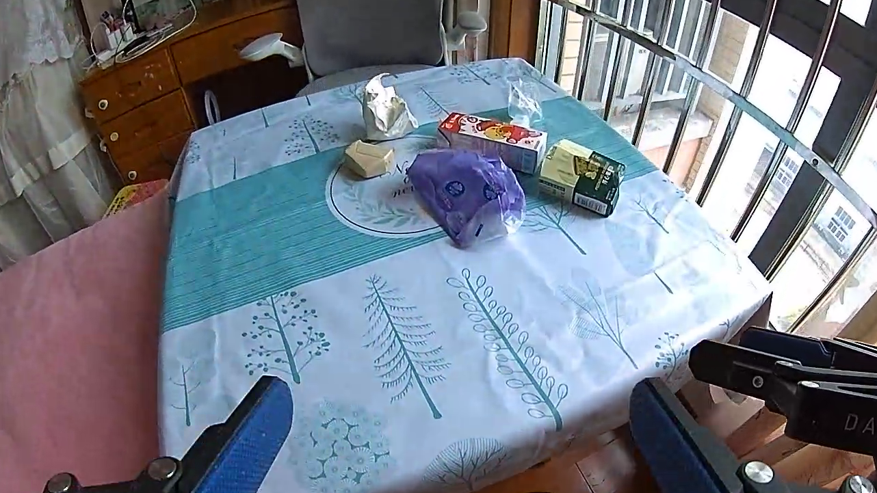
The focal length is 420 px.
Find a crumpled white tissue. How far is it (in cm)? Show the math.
Pixel: (385, 108)
Edges: (362, 110), (406, 105)
Size in pixels = sqrt((406 - 362)^2 + (110 - 105)^2) = 44 px
Physical size: about 6.0 cm
Distance from the camera = focal length * physical size / size in pixels = 420 * 6.0 / 44 = 57.3 cm
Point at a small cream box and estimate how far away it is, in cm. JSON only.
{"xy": [369, 158], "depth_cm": 51.2}
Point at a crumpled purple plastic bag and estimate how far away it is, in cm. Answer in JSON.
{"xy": [466, 197], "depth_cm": 44.3}
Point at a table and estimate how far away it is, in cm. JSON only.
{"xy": [429, 321], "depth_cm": 38.5}
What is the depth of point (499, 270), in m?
0.423
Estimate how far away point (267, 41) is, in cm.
91.9
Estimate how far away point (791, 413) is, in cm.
10.3
